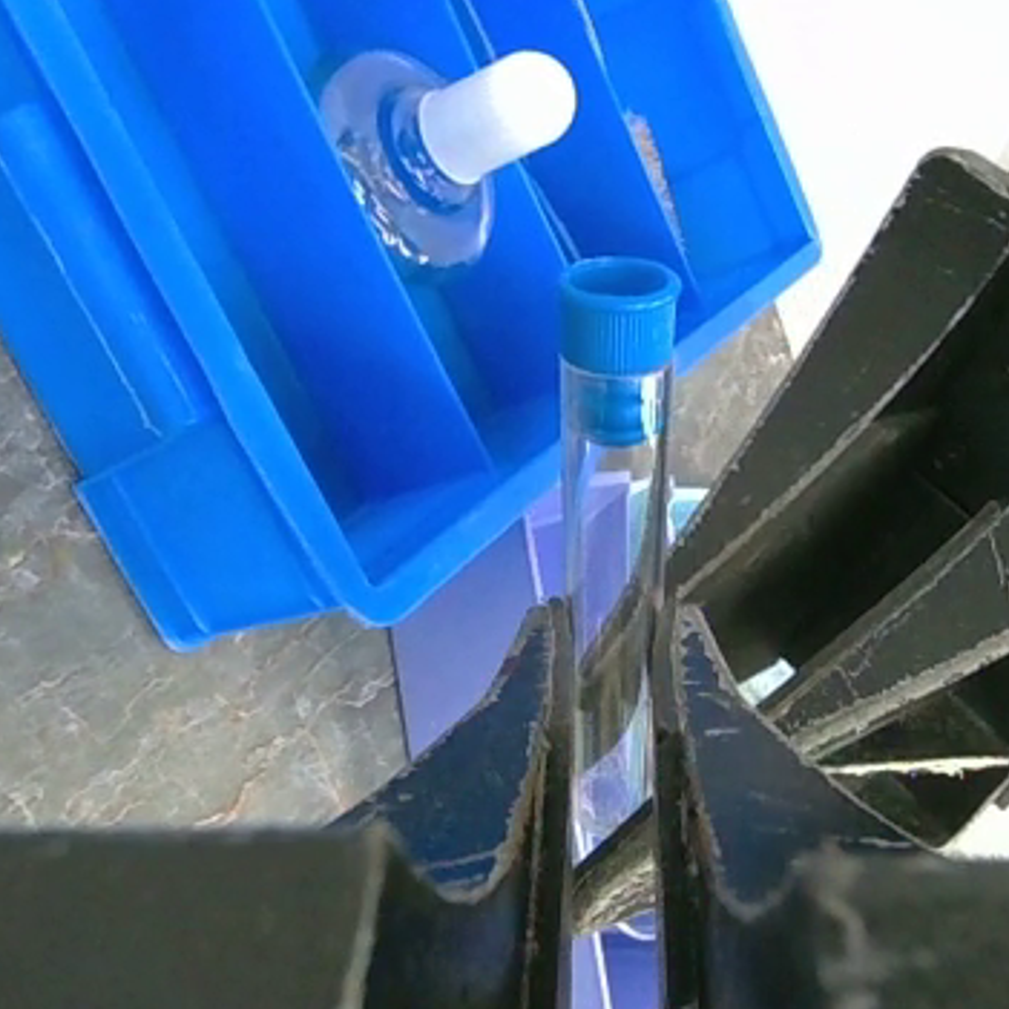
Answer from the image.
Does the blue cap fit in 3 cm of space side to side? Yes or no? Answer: Yes
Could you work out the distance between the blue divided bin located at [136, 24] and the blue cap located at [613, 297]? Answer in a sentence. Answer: The blue cap located at [613, 297] lies at a distance from the blue divided bin located at [136, 24] of about 28.0 cm.
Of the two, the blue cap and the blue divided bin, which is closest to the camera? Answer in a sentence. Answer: Comparing the blue cap with the blue divided bin, the nearer to the camera is the blue cap.
